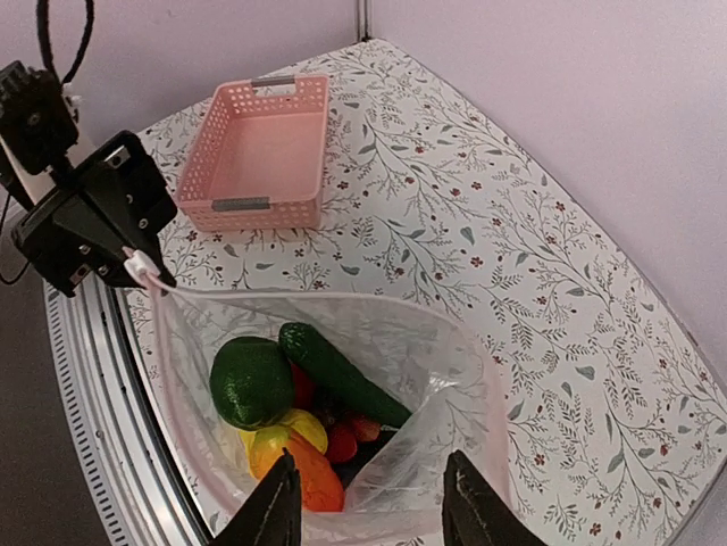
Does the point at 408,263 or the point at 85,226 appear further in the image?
the point at 408,263

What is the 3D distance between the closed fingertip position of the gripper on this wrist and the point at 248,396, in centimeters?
16.8

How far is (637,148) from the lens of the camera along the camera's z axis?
0.438 metres

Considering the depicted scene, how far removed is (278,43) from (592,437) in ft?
3.171

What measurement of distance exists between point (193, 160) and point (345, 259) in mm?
281

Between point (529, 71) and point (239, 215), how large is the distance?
1.680 ft

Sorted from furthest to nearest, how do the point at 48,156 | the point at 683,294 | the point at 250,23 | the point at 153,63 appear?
the point at 250,23
the point at 153,63
the point at 683,294
the point at 48,156

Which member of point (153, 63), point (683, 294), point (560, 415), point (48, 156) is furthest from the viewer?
point (153, 63)

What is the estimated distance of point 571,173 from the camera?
1.899 feet

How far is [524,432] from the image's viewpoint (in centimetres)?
41.2

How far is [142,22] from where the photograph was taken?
0.559 m

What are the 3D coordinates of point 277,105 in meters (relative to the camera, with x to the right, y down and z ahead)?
(-0.163, -0.307, 0.664)

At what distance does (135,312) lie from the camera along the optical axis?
0.494 metres

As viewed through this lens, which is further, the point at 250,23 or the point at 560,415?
the point at 250,23

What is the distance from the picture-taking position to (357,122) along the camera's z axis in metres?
0.672

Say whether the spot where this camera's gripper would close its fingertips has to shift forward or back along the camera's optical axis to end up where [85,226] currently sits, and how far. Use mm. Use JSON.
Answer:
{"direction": "forward", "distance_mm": 68}

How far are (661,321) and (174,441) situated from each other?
71.0 centimetres

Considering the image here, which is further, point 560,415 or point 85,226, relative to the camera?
point 560,415

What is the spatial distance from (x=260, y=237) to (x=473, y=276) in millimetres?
308

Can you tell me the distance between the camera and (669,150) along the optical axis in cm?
39.1

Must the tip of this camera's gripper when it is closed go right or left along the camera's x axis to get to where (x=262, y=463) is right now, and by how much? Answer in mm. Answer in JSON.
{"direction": "left", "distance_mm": 73}

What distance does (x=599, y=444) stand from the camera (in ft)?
1.302

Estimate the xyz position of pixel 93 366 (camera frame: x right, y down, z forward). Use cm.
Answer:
(-39.1, 13.8, 45.1)

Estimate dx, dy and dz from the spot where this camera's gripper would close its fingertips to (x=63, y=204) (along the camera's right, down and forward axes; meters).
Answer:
(-0.167, -0.088, 0.071)

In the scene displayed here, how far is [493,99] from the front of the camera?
2.138 ft

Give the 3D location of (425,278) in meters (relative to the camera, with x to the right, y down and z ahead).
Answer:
(0.080, 0.010, 0.516)

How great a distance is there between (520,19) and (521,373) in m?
0.531
